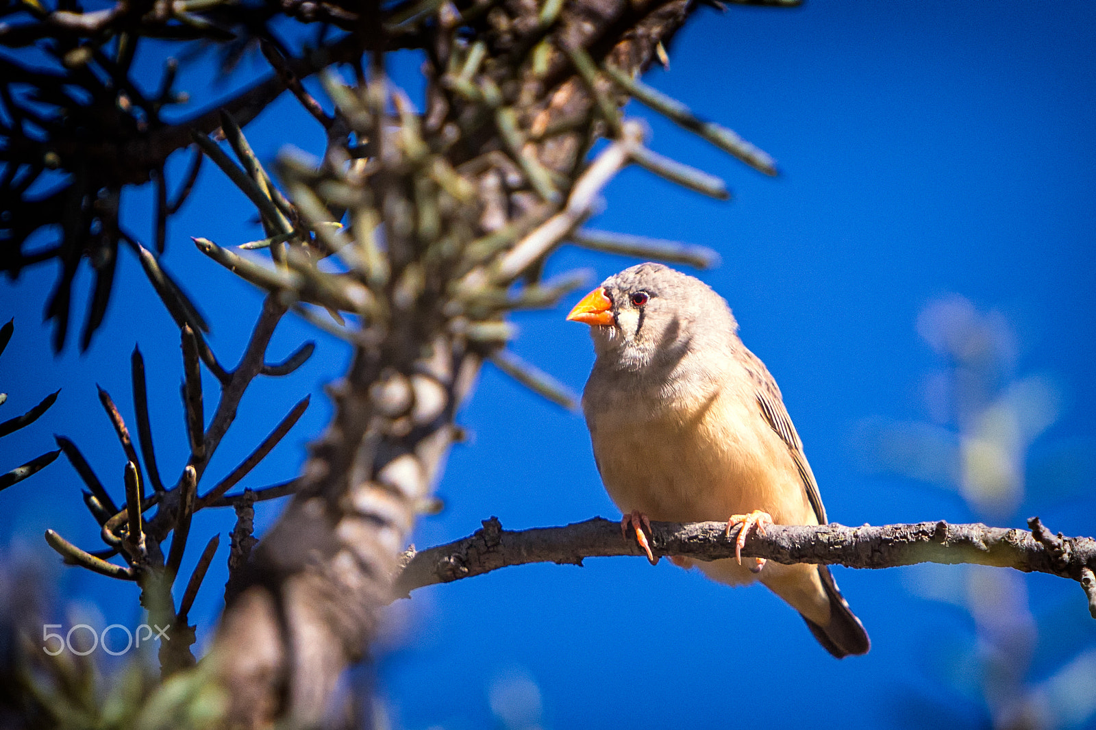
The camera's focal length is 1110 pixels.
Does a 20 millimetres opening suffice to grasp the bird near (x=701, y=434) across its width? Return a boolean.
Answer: false
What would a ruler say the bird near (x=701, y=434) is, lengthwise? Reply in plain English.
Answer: 95 millimetres end to end.
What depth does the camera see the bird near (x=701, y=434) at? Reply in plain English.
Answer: I'd estimate 224 millimetres.
